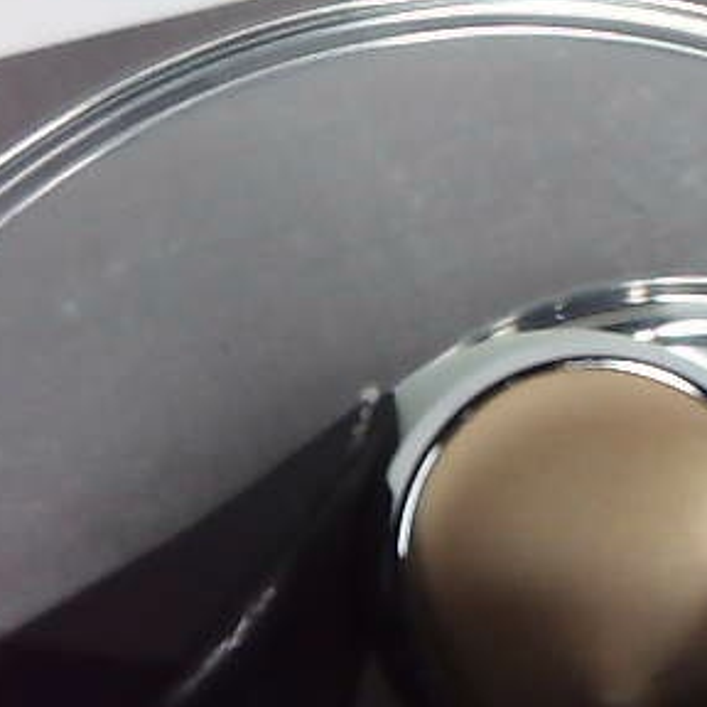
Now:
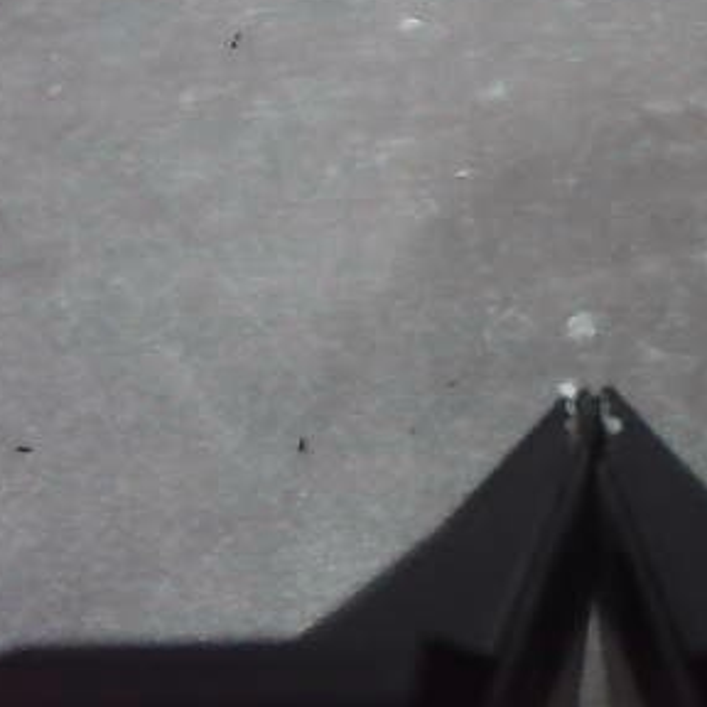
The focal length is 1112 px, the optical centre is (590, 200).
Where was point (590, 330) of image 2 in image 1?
out of view
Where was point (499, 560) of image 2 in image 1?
on the gripper
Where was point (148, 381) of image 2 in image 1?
out of view
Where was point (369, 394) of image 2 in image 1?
out of view
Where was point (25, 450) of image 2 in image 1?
out of view
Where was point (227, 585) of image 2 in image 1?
out of view
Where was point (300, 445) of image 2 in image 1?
out of view
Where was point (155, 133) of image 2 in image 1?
out of view
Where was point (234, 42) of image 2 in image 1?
out of view
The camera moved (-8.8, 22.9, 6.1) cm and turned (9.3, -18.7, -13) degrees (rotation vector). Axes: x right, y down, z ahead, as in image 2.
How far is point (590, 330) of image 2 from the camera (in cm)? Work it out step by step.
In image 1: out of view, so can't triangulate
Estimated depth ≈ 32.6 cm
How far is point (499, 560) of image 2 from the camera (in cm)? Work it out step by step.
In image 1: it moves with the camera, so can't triangulate
Estimated depth ≈ 8.9 cm
